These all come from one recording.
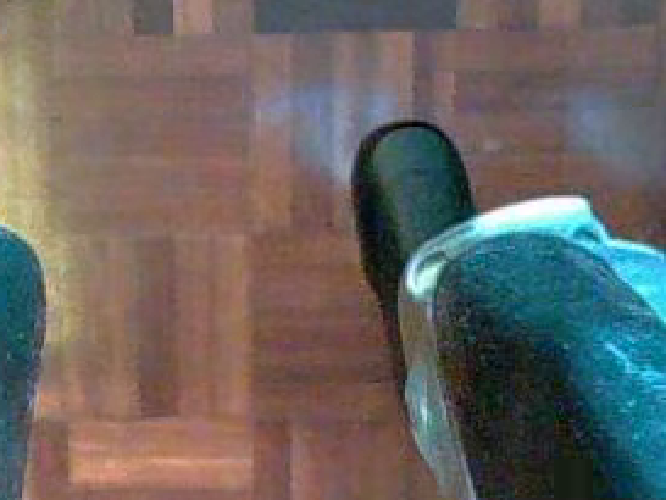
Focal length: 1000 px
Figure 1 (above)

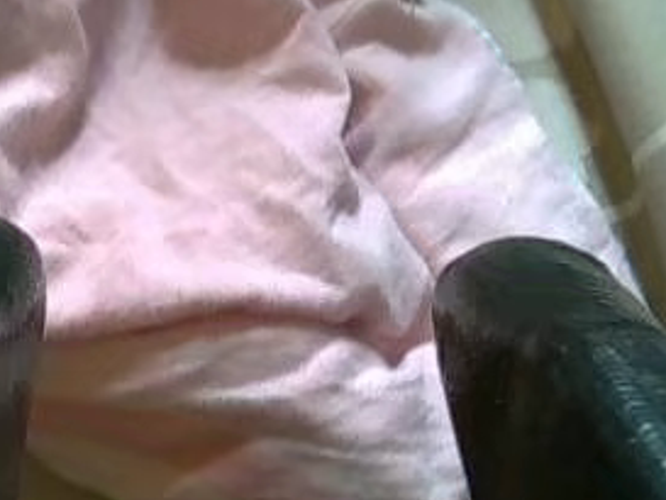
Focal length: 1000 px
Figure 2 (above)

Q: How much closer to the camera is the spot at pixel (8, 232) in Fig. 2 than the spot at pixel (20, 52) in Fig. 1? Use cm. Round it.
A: 51 centimeters
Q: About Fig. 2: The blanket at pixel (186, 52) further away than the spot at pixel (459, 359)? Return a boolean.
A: true
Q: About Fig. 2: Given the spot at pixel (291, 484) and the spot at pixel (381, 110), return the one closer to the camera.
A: the spot at pixel (291, 484)
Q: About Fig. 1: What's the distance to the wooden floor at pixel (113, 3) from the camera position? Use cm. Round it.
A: 62 centimeters
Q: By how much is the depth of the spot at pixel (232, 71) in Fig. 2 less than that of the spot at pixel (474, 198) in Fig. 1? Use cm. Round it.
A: 45 centimeters
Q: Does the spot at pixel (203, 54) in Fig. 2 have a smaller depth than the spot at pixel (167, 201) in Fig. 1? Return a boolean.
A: true
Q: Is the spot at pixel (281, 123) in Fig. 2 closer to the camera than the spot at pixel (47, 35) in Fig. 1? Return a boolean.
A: true
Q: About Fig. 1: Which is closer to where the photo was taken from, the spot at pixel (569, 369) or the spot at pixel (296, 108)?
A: the spot at pixel (569, 369)
